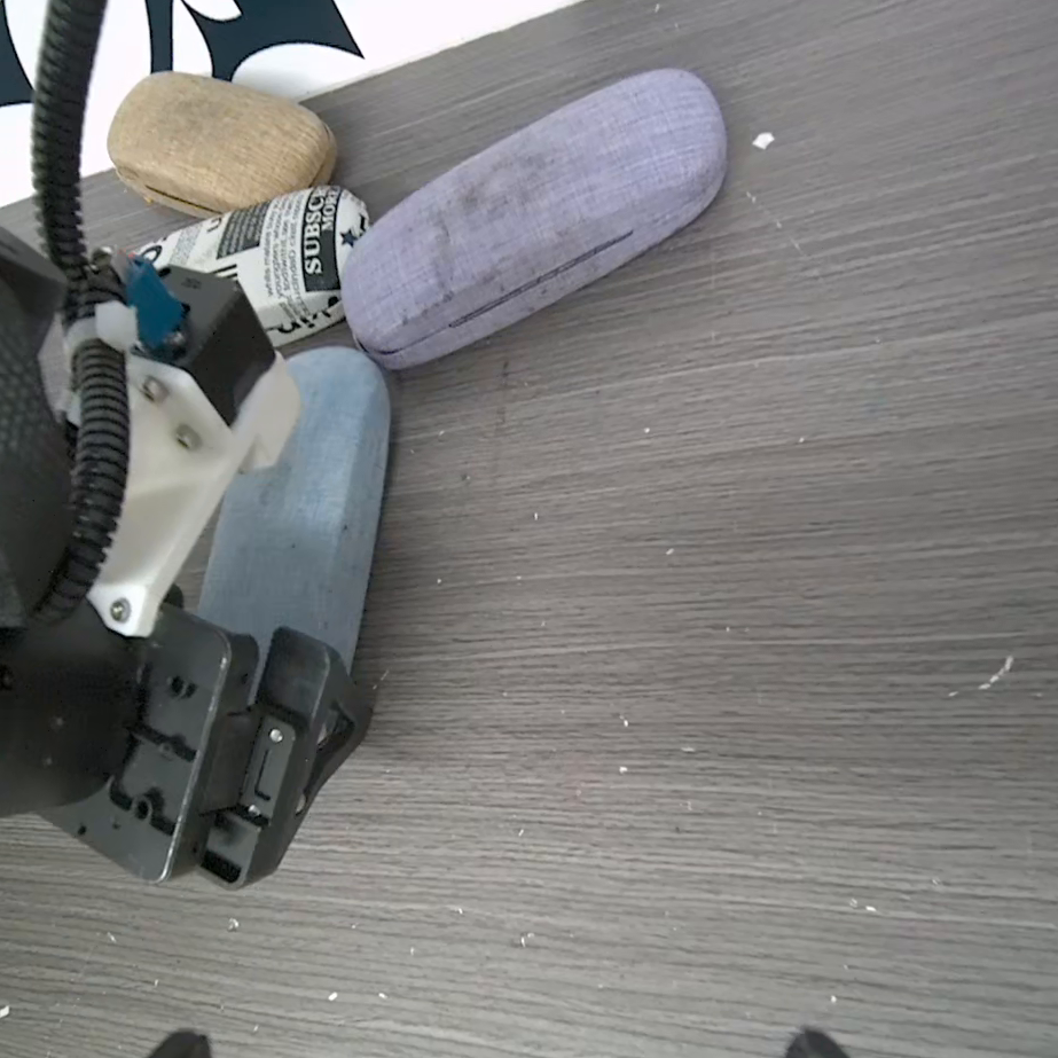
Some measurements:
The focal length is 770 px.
Do you know how wide the lilac case seen at (604, 174) is? Give it in centimeters. Number only.
6.1
The lilac case seen at (604, 174): how long? Give it in centimeters. Number only.
15.8
Say the depth of the lilac case seen at (604, 174). Give it in centimeters. Number only.
28.4
